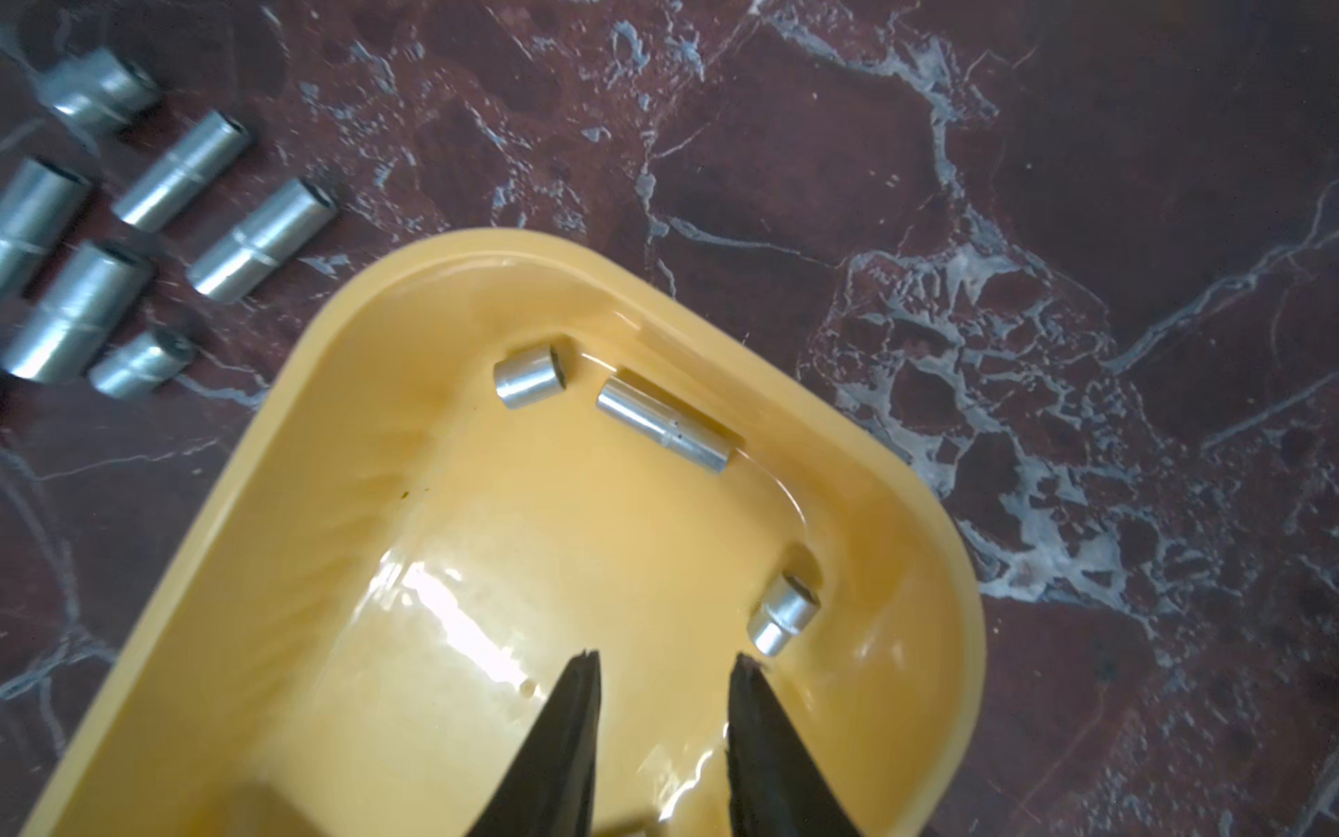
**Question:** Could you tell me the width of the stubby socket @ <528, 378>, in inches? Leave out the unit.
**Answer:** 0.9

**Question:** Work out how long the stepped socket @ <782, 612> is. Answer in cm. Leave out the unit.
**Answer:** 2.4

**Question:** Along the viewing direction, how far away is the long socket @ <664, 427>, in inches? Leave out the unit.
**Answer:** 6.1

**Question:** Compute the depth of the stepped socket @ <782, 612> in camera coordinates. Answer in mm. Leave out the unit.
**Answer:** 151

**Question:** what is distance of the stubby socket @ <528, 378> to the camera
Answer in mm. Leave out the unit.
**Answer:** 151

